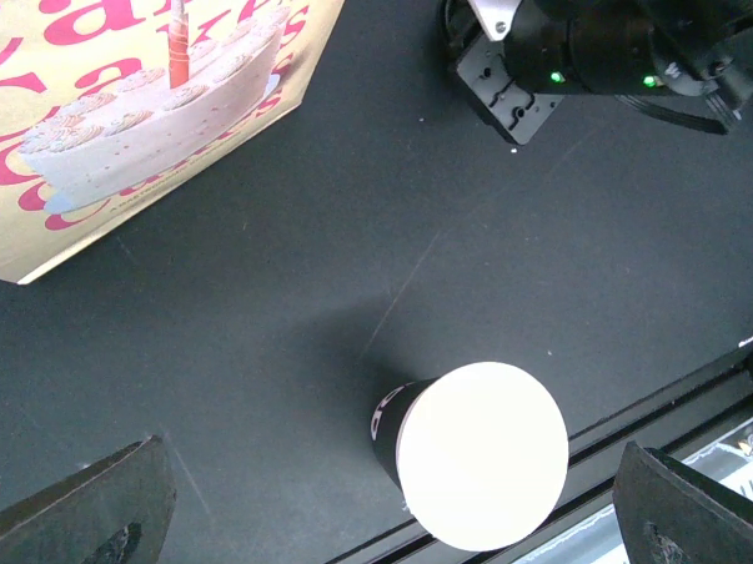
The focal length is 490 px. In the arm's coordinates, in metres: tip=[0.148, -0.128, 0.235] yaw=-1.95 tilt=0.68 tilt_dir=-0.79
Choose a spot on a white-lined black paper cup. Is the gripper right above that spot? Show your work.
White-lined black paper cup: at (472, 439)
Where the gripper would land: (285, 411)
Gap right in the picture ≈ 0.077 m
Gap up in the picture ≈ -0.008 m
Picture right, in the arm's axes = (cos(yaw), sin(yaw)) = (cos(-1.95), sin(-1.95)) = (-0.370, -0.929)
Picture up, in the arm's axes = (-sin(yaw), cos(yaw)) = (0.929, -0.370)
Move = gap right × picture right + gap up × picture up = 0.077 × (-0.370, -0.929) + (-0.008) × (0.929, -0.370) = (-0.036, -0.069) m
Goal = tip + move = (0.148, -0.128) + (-0.036, -0.069) = (0.112, -0.197) m
Distance to move = √((-0.036)² + (-0.069)²) = 0.078 m
Lined up (within 0.02 m)? 0.078 ≥ 0.02, so no
